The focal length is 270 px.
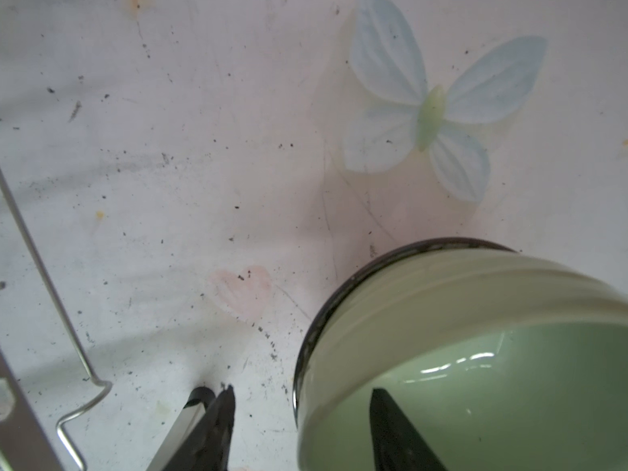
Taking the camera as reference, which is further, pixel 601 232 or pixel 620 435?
pixel 601 232

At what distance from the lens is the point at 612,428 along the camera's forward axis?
0.093 metres

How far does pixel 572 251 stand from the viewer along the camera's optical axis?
0.553 ft

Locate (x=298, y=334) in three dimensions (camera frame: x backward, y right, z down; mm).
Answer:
(-160, -10, 56)

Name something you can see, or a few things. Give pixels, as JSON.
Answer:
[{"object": "small bowl", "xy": [510, 295]}]

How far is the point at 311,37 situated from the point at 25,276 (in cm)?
19.8

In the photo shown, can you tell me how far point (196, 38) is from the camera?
14.0 cm

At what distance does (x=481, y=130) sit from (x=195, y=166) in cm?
15.8

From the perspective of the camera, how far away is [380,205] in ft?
0.512

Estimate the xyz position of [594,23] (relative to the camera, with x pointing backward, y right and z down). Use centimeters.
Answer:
(-15.6, 14.7, -10.4)

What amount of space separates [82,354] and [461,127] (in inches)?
9.78

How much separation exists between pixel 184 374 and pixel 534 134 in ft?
0.786

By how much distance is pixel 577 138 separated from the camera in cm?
16.2

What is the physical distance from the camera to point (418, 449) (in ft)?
0.216

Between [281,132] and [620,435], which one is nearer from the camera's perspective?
[620,435]

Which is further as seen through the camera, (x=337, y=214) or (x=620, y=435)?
(x=337, y=214)

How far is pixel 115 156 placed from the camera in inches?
5.59

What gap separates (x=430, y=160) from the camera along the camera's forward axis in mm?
156
